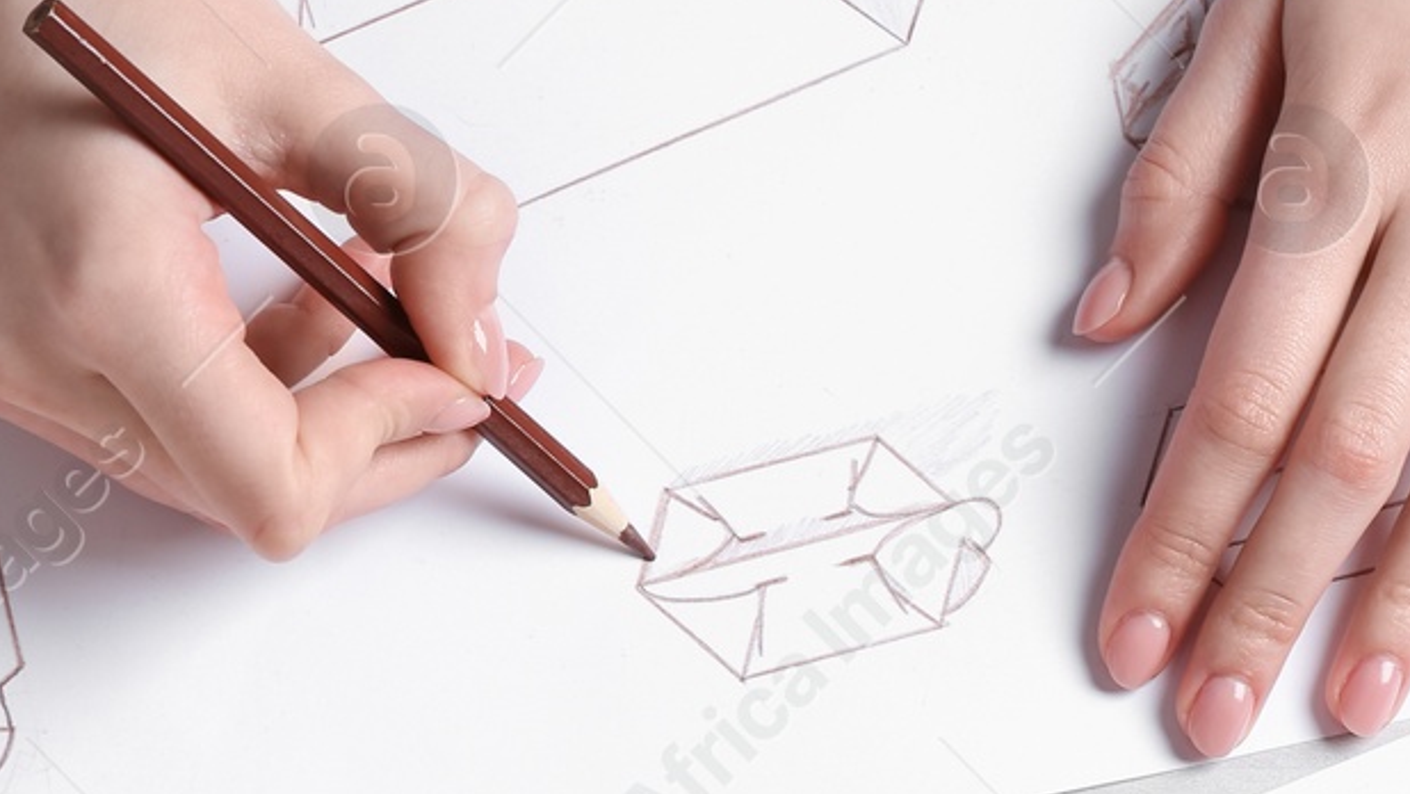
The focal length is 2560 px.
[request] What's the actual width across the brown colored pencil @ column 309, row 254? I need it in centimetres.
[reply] 0.6 cm
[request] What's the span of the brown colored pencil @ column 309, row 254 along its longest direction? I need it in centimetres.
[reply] 12.0 cm
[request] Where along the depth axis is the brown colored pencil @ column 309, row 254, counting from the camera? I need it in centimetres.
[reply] 37.7 cm
